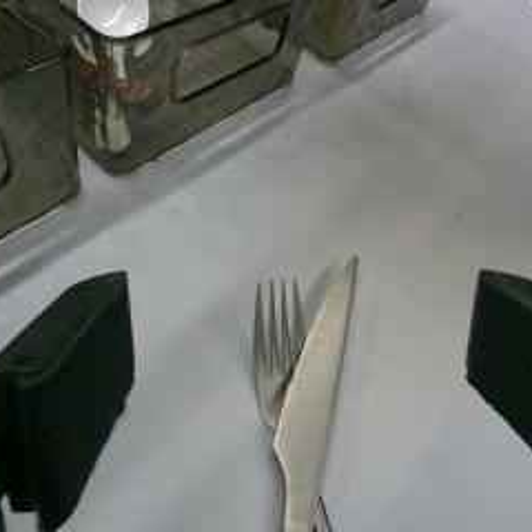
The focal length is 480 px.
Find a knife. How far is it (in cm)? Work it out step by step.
Pixel: (304, 426)
Opposite edges: (288, 388), (336, 397)
Size in pixels = √((336 − 288)² + (397 − 388)²) = 49 px
Physical size ≈ 2.0 cm
Depth = focal length × physical size / size in pixels = 480 × 2.0 / 49 = 19.6 cm
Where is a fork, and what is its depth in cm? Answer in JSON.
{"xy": [275, 349], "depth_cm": 20.9}
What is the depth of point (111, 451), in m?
0.17
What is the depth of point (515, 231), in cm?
28.5
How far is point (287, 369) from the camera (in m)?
0.20
